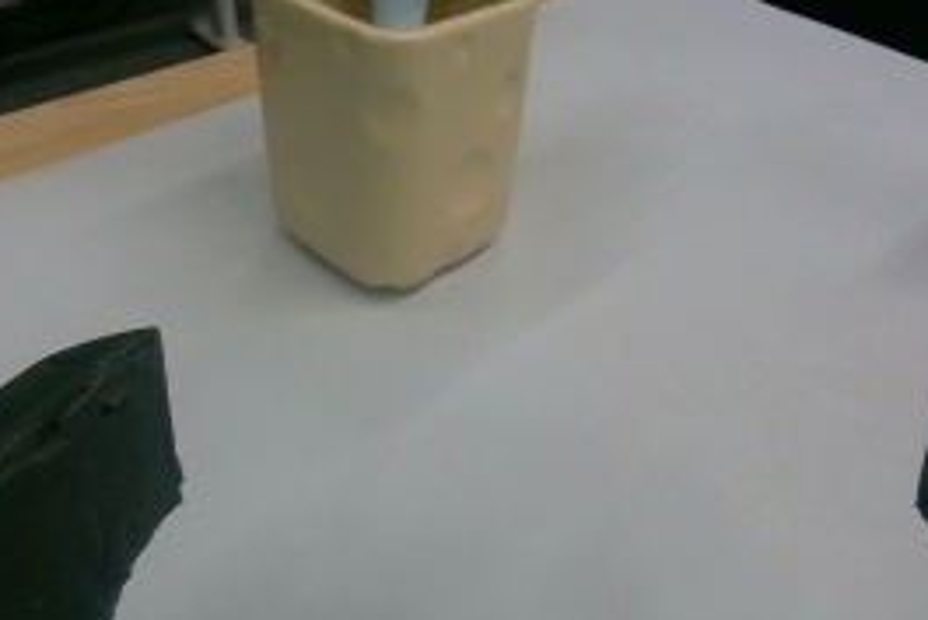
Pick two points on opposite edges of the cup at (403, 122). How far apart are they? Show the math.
True size: about 9.8 cm
Edge pixels: (263, 110), (517, 133)
Size in the image = sqrt((517 - 263)^2 + (133 - 110)^2) = 255 px
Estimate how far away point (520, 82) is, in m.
0.290
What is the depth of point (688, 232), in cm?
37.1
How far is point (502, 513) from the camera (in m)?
0.247
